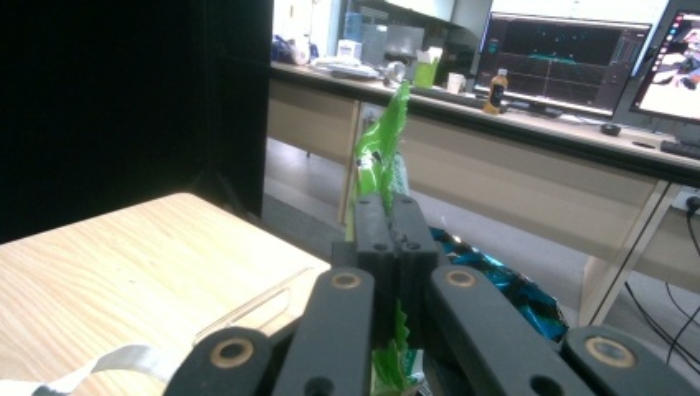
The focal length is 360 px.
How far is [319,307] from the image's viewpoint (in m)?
0.062

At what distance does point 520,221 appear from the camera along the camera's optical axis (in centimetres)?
144.1

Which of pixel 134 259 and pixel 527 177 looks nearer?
pixel 134 259

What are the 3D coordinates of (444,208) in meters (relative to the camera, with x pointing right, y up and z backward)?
(0.614, -0.064, -2.314)

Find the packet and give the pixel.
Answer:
[380,149]

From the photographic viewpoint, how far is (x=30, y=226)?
3.693ft

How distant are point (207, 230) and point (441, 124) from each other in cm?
113.7

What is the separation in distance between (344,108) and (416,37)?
207.8 centimetres

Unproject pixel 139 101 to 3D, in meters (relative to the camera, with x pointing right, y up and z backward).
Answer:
(-0.743, 0.345, -1.264)

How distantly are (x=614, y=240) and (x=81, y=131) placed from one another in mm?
1852

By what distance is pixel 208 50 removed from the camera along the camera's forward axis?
134.5cm

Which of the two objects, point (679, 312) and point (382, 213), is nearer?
point (382, 213)

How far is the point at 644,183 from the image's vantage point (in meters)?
1.184

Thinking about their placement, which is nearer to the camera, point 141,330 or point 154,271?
point 141,330

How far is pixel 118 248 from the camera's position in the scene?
1.654 feet

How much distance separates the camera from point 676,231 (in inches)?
45.75

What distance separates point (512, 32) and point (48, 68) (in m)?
1.699

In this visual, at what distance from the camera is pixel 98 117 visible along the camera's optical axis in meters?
1.169
